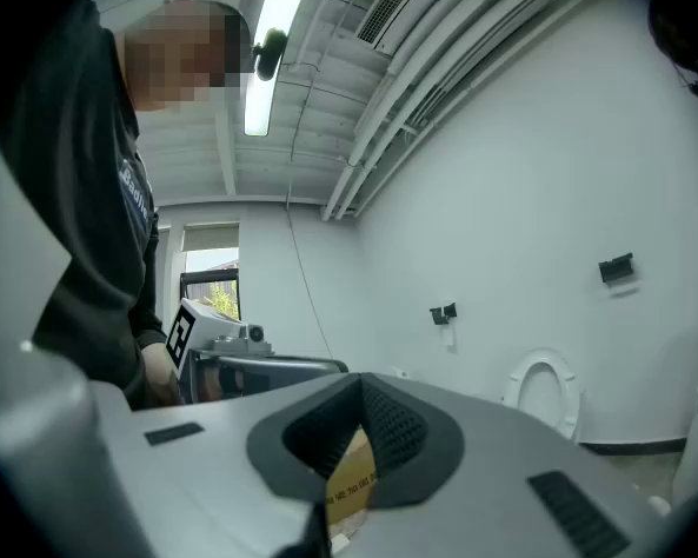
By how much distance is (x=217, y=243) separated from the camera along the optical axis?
1869 mm

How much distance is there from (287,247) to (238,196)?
84.6 centimetres

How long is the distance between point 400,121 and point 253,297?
6.710 ft

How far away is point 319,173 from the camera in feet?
6.372

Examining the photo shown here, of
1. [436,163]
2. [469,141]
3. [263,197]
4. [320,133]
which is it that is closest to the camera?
[469,141]

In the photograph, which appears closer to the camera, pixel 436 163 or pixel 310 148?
pixel 436 163

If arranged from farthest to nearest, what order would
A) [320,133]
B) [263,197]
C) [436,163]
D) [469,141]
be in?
[263,197] → [320,133] → [436,163] → [469,141]

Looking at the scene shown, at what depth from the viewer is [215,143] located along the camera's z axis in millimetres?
1246

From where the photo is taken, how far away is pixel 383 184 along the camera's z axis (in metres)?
1.848

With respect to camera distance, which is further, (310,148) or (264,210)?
(264,210)

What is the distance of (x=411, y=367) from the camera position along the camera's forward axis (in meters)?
1.564

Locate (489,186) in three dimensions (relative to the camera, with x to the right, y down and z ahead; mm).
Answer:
(887, -604, 882)

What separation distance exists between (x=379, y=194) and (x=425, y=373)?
75.76 inches

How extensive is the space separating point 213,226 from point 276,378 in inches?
99.80

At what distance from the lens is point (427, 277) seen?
4.560 feet

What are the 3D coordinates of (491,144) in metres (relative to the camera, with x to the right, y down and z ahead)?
(0.917, -0.900, 0.803)

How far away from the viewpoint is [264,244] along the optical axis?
190.8 centimetres

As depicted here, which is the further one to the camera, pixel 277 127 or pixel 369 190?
pixel 369 190

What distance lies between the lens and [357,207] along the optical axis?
2.309m

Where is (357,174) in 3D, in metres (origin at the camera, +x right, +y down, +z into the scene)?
(0.078, -1.095, 1.722)

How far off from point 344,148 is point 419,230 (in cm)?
122.2

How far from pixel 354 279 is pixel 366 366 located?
1.020 m

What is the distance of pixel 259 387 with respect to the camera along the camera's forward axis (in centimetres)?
11.2
